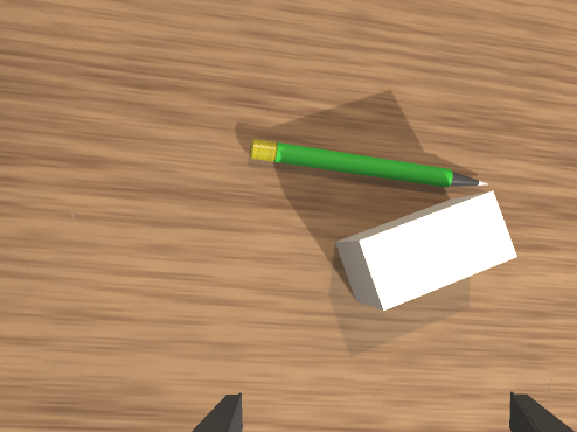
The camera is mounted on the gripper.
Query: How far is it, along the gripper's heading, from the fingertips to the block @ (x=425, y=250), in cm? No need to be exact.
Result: around 10 centimetres
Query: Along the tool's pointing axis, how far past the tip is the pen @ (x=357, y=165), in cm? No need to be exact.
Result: around 14 centimetres
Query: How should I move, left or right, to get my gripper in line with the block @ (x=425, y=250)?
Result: right
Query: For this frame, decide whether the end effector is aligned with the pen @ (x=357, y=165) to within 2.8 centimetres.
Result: no
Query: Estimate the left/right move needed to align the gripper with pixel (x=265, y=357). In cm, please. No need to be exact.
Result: 4 centimetres to the left
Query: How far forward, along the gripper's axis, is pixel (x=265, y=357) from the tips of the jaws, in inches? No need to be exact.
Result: around 4 inches
